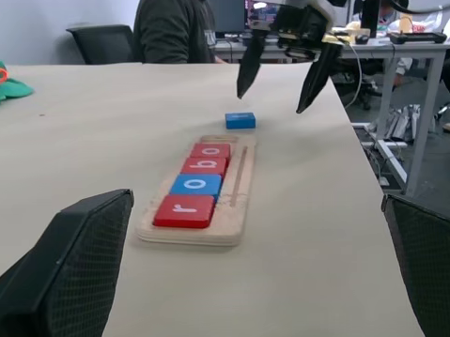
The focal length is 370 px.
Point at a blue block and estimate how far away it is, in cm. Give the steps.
Pixel: (235, 120)
Edge pixels: (225, 121), (256, 121)
Span in the image = 256 - 225 = 31 px
Real span ≈ 2.9 cm
Depth = focal length · real span / span in the image = 370 · 2.9 / 31 = 34.6 cm
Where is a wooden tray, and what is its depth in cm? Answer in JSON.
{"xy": [225, 231], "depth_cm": 19.6}
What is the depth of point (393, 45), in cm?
138.2
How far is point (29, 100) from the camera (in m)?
0.52
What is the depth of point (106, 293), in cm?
8.1
